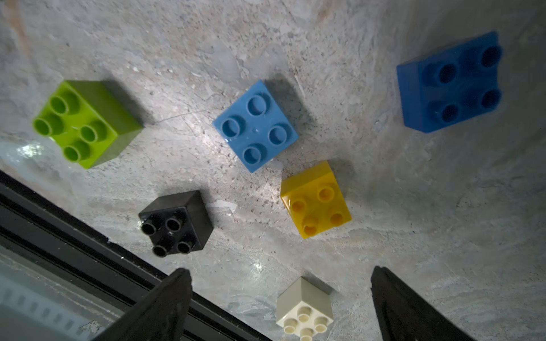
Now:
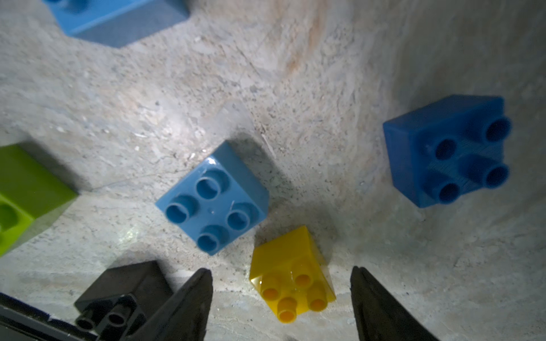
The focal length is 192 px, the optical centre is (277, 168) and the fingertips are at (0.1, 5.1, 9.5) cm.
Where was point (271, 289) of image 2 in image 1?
[298, 202]
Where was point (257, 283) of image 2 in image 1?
[287, 201]
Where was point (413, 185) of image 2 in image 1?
[420, 113]
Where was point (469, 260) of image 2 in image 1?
[470, 201]
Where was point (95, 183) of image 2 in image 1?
[157, 117]
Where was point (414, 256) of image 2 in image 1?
[420, 195]
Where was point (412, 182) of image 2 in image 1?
[419, 111]
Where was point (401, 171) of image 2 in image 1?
[411, 104]
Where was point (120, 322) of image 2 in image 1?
[175, 229]
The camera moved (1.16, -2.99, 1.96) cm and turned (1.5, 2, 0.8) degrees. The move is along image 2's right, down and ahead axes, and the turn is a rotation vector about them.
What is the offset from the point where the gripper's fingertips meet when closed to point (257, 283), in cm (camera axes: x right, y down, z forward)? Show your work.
Same point in image 1: (287, 201)
Lens distortion: small
Without the rotation = (287, 201) rotated by (-1.5, -2, -0.8) degrees = (281, 206)
Parallax in y = 206 - 283 = -77 px
Pixels from centre = 206 - 168 = 38 px
Depth = (focal length * move down - pixels from centre * move ahead) / parallax = (192 * (-2.99) - 38 * 1.96) / (-77) = (-574.08 - 74.48) / (-77) = -648.56 / (-77) = 8.4 cm
Right of the camera ~ -0.9 cm
Down from the camera ~ 4.7 cm
Offset = (right, down, depth) - fingertips = (-0.9, 4.7, 8.4) - (0.1, 5.1, 9.5) = (-1.0, -0.4, -1.1) cm
Between the fingers? yes
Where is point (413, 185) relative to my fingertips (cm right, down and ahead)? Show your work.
Same point in image 1: (420, 113)
Lens distortion: small
Without the rotation = (420, 113) rotated by (-1.5, -2, -0.8) degrees = (408, 118)
Parallax in y = 118 - 185 = -67 px
Pixels from centre = 118 - 168 = -50 px
Depth = (focal length * move down - pixels from centre * move ahead) / parallax = (192 * (-2.99) - (-50) * 1.96) / (-67) = (-574.08 - (-98)) / (-67) = -476.08 / (-67) = 7.1 cm
Right of the camera = (x - centre x) * depth / focal length = (413 - 277) * 7.1 / 192 = 5.0 cm
Down from the camera = (y - centre y) * depth / focal length = (185 - 168) * 7.1 / 192 = 0.6 cm
Offset = (right, down, depth) - fingertips = (5.0, 0.6, 7.1) - (0.1, 5.1, 9.5) = (4.9, -4.5, -2.4) cm
Between the fingers? no
